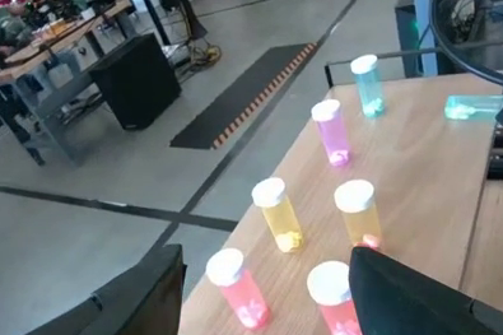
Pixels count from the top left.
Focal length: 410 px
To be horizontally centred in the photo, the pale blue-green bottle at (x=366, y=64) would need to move left.
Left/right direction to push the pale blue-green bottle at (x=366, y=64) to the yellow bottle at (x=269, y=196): left.
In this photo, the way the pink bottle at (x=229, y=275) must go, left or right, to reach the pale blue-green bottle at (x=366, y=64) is right.
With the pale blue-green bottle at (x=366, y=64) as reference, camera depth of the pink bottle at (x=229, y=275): closer.
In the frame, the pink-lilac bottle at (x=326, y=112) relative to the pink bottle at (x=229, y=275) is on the right.
